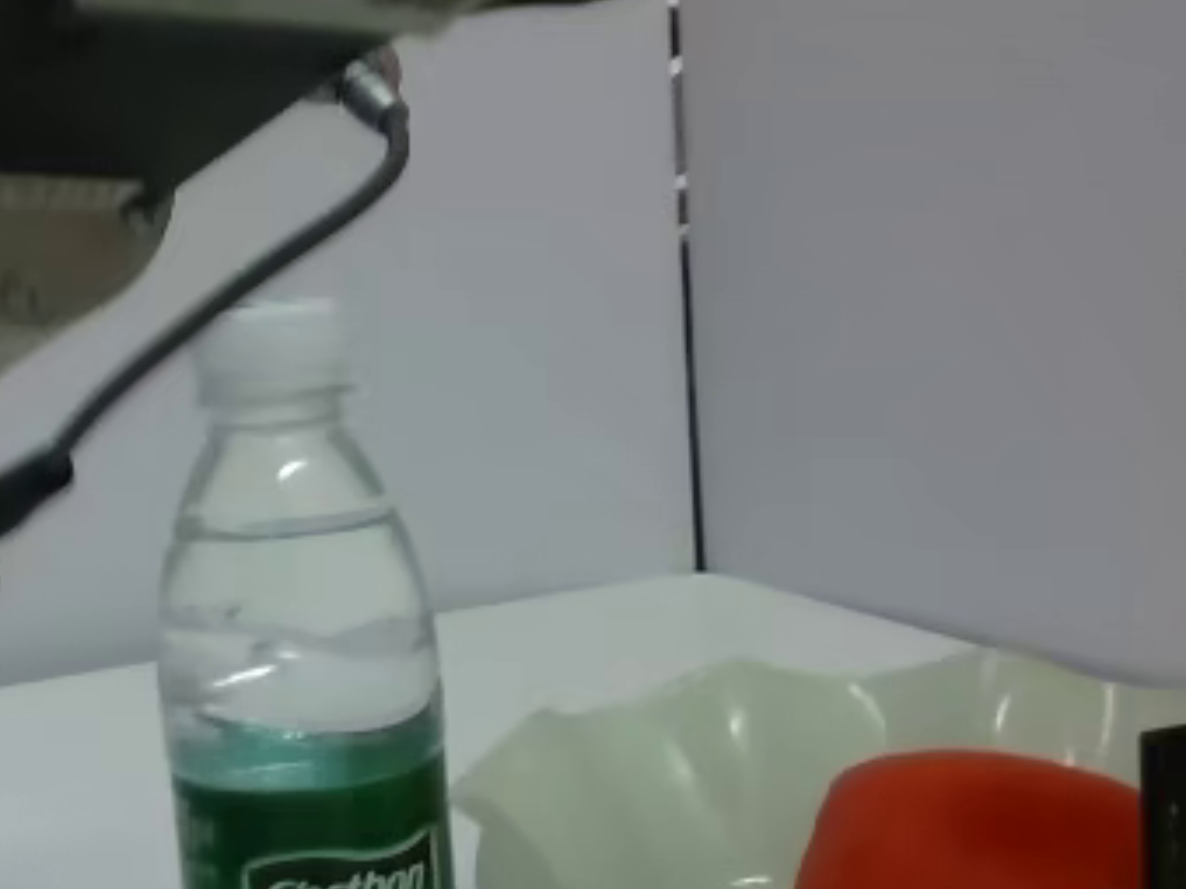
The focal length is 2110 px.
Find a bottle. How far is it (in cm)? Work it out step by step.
Location: (299, 624)
Opposite edges: (170, 744), (438, 717)
Size in the image = sqrt((438 - 170)^2 + (744 - 717)^2) = 269 px
True size ≈ 5.6 cm
Depth = focal length * true size / size in the image = 2110 * 5.6 / 269 = 43.9 cm
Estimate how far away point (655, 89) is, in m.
0.956
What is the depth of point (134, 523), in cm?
92.0
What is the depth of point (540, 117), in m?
0.941
